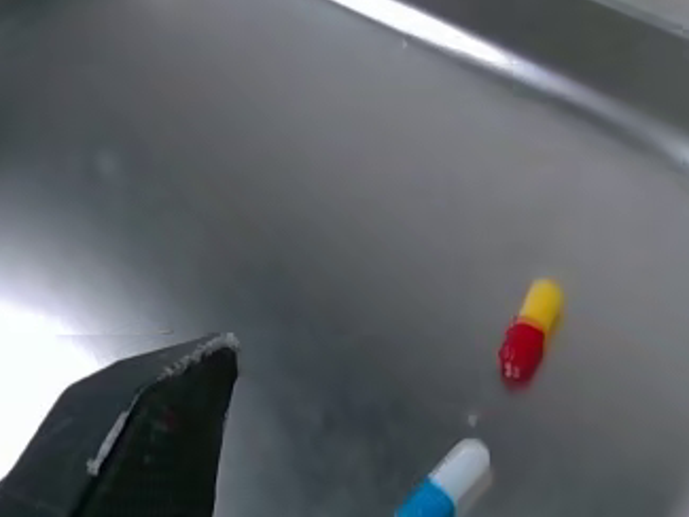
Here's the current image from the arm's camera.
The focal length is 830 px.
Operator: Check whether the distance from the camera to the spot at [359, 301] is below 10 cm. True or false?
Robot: False.
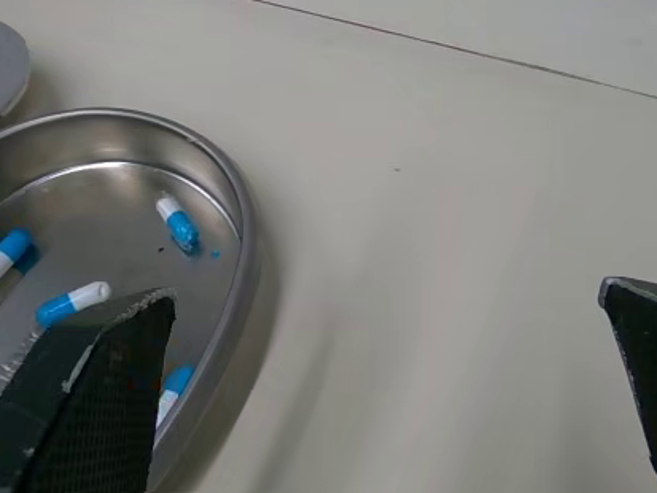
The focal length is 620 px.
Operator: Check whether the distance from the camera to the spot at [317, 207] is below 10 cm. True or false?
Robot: False.
